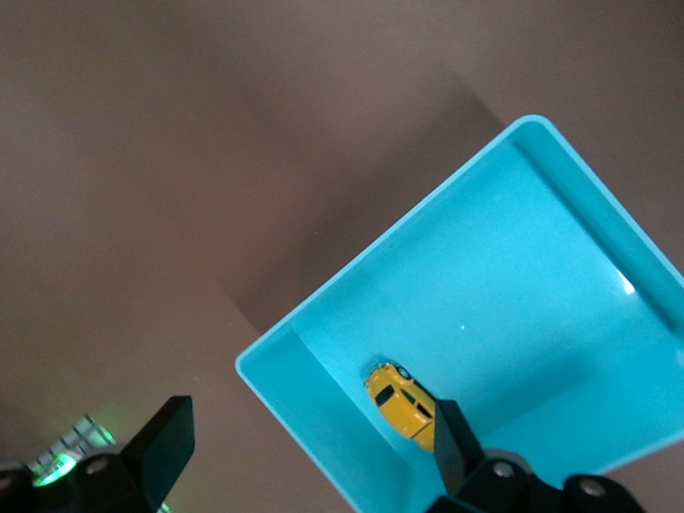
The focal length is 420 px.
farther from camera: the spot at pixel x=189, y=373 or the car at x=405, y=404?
Looks like the spot at pixel x=189, y=373.
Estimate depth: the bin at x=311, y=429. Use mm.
The bin at x=311, y=429 sits about 391 mm away.
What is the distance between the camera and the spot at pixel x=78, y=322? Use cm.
About 55.2 cm from the camera.
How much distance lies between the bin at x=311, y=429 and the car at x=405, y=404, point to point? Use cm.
It's about 9.4 cm.
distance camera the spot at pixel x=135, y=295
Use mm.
Looks like 513 mm.
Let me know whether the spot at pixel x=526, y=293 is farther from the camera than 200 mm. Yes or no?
yes
